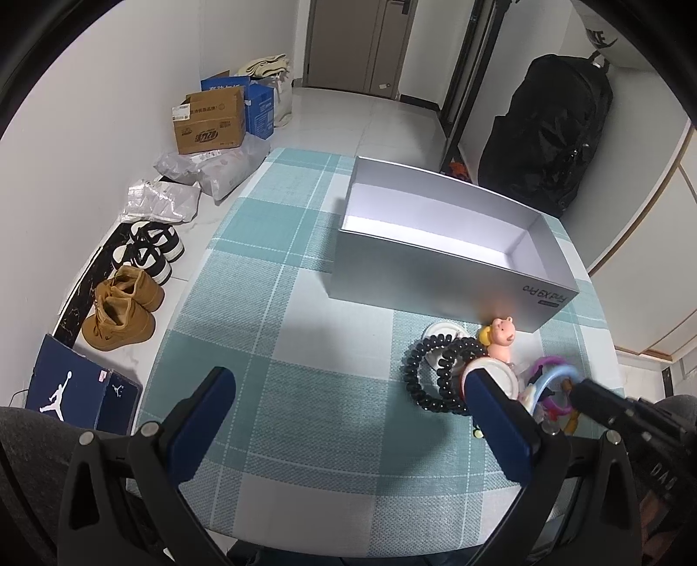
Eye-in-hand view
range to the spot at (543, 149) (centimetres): 35.2
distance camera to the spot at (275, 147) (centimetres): 111.7
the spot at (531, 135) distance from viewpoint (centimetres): 36.1
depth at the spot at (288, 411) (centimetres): 14.1
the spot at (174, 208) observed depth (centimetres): 72.5
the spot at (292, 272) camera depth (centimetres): 19.7
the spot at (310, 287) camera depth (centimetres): 19.2
